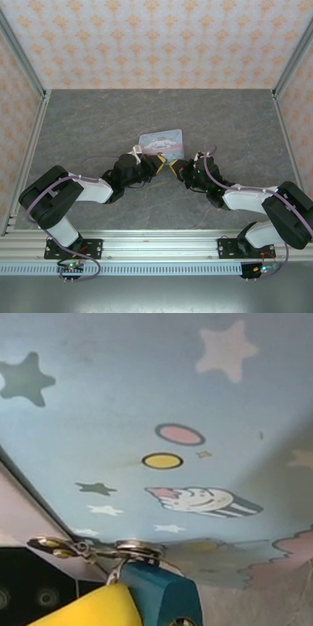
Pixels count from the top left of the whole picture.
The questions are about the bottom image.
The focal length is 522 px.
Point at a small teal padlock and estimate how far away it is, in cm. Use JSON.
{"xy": [157, 598], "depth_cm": 11.1}
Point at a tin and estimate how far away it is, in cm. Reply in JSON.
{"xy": [221, 348], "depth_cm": 5.7}
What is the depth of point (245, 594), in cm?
35.0
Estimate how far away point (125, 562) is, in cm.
12.5
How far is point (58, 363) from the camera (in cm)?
5.7
